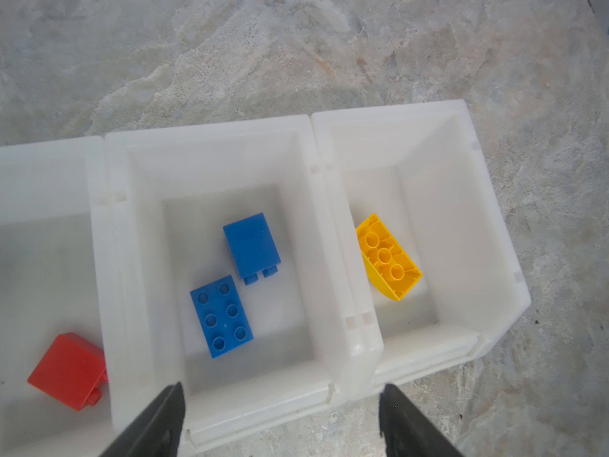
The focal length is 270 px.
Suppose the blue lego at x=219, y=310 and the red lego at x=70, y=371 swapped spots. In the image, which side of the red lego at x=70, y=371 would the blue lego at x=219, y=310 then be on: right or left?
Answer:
left
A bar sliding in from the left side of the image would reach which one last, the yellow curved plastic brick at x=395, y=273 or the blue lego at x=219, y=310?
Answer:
the yellow curved plastic brick
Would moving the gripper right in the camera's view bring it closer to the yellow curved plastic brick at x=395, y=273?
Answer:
yes
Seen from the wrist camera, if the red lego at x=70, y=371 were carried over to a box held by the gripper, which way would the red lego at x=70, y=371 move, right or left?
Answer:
right
